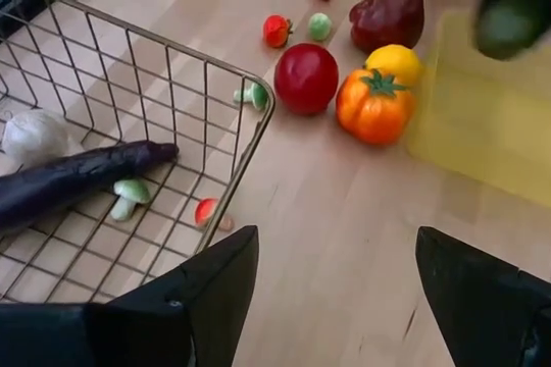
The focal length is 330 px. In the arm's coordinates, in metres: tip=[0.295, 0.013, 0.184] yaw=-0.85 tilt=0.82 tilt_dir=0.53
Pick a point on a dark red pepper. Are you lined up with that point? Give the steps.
Dark red pepper: at (387, 20)
Where the gripper would land if lowered vertically: (275, 306)
Error right in the image ≈ 0.111 m
Error up in the image ≈ 0.307 m
Image right, in the arm's axes = (cos(yaw), sin(yaw)) = (cos(-0.85), sin(-0.85)) = (0.660, -0.751)
Image up, in the arm's axes = (-sin(yaw), cos(yaw)) = (0.751, 0.660)
Move = error right · image right + error up · image up = 0.111 · (0.660, -0.751) + 0.307 · (0.751, 0.660) = (0.304, 0.119) m
New position = tip + move = (0.295, 0.013) + (0.304, 0.119) = (0.599, 0.132) m
Length of the move = √(0.304² + 0.119²) = 0.326 m
Lined up (within 0.02 m)? 0.326 ≥ 0.02, so no
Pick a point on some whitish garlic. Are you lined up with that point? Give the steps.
Whitish garlic: at (34, 135)
Where the gripper would land if lowered vertically: (275, 306)
Error right in the image ≈ -0.203 m
Error up in the image ≈ 0.121 m
Image right, in the arm's axes = (cos(yaw), sin(yaw)) = (cos(-0.85), sin(-0.85)) = (0.660, -0.751)
Image up, in the arm's axes = (-sin(yaw), cos(yaw)) = (0.751, 0.660)
Move = error right · image right + error up · image up = -0.203 · (0.660, -0.751) + 0.121 · (0.751, 0.660) = (-0.043, 0.232) m
New position = tip + move = (0.295, 0.013) + (-0.043, 0.232) = (0.252, 0.245) m
Length of the move = √((-0.043)² + 0.232²) = 0.236 m
Lined up (within 0.02 m)? 0.236 ≥ 0.02, so no
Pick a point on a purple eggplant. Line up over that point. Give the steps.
Purple eggplant: at (69, 184)
Where the gripper would land if lowered vertically: (275, 306)
Error right in the image ≈ -0.169 m
Error up in the image ≈ 0.085 m
Image right, in the arm's axes = (cos(yaw), sin(yaw)) = (cos(-0.85), sin(-0.85)) = (0.660, -0.751)
Image up, in the arm's axes = (-sin(yaw), cos(yaw)) = (0.751, 0.660)
Move = error right · image right + error up · image up = -0.169 · (0.660, -0.751) + 0.085 · (0.751, 0.660) = (-0.048, 0.183) m
New position = tip + move = (0.295, 0.013) + (-0.048, 0.183) = (0.247, 0.196) m
Length of the move = √((-0.048)² + 0.183²) = 0.189 m
Lined up already (within 0.02 m)? 0.189 ≥ 0.02, so no
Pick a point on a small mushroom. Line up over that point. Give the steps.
Small mushroom: at (131, 194)
Where the gripper would land if lowered vertically: (275, 306)
Error right in the image ≈ -0.128 m
Error up in the image ≈ 0.086 m
Image right, in the arm's axes = (cos(yaw), sin(yaw)) = (cos(-0.85), sin(-0.85)) = (0.660, -0.751)
Image up, in the arm's axes = (-sin(yaw), cos(yaw)) = (0.751, 0.660)
Move = error right · image right + error up · image up = -0.128 · (0.660, -0.751) + 0.086 · (0.751, 0.660) = (-0.020, 0.153) m
New position = tip + move = (0.295, 0.013) + (-0.020, 0.153) = (0.275, 0.166) m
Length of the move = √((-0.020)² + 0.153²) = 0.154 m
Lined up already (within 0.02 m)? 0.154 ≥ 0.02, so no
